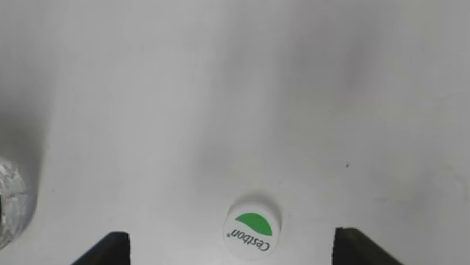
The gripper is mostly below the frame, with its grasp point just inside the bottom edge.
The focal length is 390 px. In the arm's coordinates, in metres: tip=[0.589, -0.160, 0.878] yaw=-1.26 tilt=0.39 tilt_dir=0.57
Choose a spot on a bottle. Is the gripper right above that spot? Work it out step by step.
Bottle: at (6, 201)
Spot straight below the gripper: (246, 218)
Gap right in the image ≈ -0.124 m
Gap up in the image ≈ 0.009 m
Image right, in the arm's axes = (cos(yaw), sin(yaw)) = (cos(-1.26), sin(-1.26)) = (0.306, -0.952)
Image up, in the arm's axes = (-sin(yaw), cos(yaw)) = (0.952, 0.306)
Move = gap right × image right + gap up × image up = -0.124 × (0.306, -0.952) + 0.009 × (0.952, 0.306) = (-0.029, 0.121) m
New position = tip + move = (0.589, -0.160) + (-0.029, 0.121) = (0.560, -0.039) m
Length of the move = √((-0.029)² + 0.121²) = 0.124 m
Lined up (within 0.02 m)? 0.124 ≥ 0.02, so no
